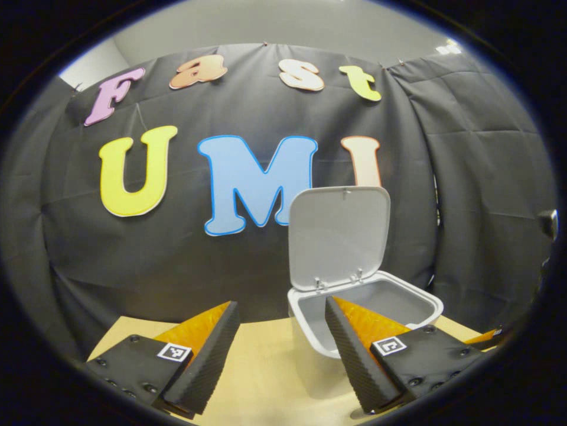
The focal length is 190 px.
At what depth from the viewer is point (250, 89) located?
0.548 meters

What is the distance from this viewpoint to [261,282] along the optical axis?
54.1 cm

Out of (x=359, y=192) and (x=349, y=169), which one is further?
(x=349, y=169)

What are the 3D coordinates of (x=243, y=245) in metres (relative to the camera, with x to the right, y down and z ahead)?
(-0.116, 0.106, 0.531)

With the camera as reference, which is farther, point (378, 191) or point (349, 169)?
point (349, 169)

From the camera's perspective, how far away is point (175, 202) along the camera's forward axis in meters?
0.484

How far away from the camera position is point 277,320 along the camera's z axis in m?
0.554

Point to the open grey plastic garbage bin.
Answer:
[413, 298]

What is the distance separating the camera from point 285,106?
1.900 ft

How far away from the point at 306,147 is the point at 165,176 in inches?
18.08

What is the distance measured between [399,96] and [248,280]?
3.855 feet

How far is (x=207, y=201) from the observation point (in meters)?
0.506

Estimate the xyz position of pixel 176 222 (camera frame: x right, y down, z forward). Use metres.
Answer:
(-0.310, 0.028, 0.483)

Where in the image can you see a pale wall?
[277,23]

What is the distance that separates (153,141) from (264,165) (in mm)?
389

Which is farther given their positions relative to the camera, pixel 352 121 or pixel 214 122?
pixel 352 121

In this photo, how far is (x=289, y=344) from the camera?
0.434m

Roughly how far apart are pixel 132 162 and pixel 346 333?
69.2cm

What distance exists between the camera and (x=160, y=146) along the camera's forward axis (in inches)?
18.58
